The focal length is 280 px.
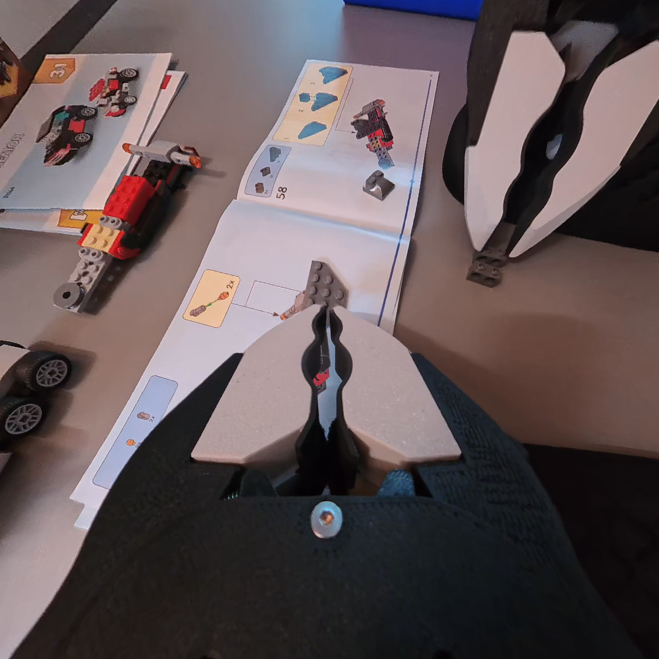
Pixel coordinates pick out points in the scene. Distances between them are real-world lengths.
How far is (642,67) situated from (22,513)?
33.6cm

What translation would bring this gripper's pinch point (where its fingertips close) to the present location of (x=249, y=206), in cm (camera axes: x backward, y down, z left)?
(-5.6, -7.9, 5.7)

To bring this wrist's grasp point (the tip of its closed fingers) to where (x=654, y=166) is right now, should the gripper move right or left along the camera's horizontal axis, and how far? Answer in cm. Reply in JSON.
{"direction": "right", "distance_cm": 20.7}

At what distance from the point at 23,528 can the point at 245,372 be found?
148 millimetres

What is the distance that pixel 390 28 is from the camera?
0.284 metres

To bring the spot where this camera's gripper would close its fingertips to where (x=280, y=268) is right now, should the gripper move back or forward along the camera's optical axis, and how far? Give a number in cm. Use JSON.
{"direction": "forward", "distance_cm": 3.6}

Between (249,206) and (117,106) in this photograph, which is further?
(117,106)

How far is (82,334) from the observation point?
0.167 metres

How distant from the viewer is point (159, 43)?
289mm

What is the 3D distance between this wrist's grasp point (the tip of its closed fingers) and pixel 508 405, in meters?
0.106

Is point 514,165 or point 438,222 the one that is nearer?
point 514,165

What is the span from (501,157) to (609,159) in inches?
1.80

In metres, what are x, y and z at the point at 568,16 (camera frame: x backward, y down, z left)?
(-0.111, -0.125, -0.096)

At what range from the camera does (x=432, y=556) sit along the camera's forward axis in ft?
0.147

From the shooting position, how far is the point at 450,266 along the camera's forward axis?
0.579ft

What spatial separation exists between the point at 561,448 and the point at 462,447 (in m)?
0.103

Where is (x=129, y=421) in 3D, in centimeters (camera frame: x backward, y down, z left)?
(-14.7, 4.9, 10.6)

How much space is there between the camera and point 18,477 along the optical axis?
138 millimetres

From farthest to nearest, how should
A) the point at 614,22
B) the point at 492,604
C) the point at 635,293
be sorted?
the point at 635,293, the point at 614,22, the point at 492,604

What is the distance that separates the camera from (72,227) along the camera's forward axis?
0.196m

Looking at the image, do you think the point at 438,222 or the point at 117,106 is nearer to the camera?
the point at 438,222

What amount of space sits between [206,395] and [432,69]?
0.339 metres

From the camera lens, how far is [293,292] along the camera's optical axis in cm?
17.3

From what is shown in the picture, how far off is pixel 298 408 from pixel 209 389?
2.8 centimetres

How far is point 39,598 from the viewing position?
0.392 feet

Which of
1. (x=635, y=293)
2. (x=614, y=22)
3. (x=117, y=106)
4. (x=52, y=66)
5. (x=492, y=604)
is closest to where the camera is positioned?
(x=492, y=604)

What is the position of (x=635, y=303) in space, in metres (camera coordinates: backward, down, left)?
(-0.162, -0.015, -0.180)
